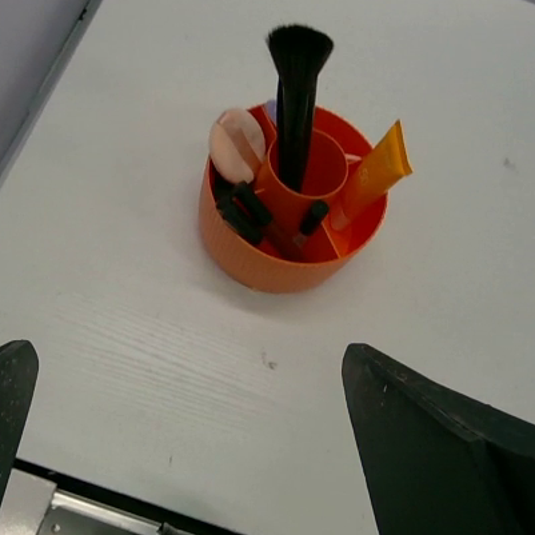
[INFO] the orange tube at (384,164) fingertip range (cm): 29
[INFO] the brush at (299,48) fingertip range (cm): 26
